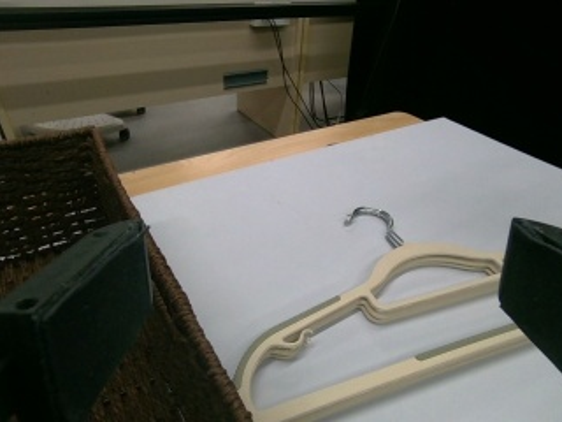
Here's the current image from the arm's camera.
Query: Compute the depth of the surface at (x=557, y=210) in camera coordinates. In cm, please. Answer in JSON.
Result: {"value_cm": 49}
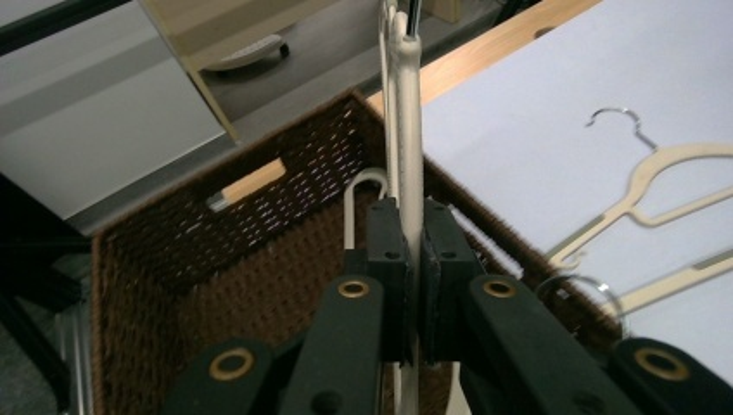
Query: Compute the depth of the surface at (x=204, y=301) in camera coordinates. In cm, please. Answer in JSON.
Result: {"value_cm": 38}
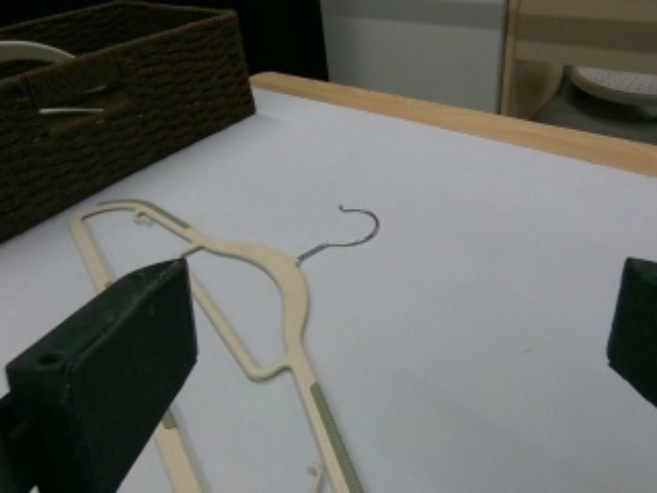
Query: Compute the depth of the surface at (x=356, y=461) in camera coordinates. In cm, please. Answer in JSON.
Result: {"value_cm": 22}
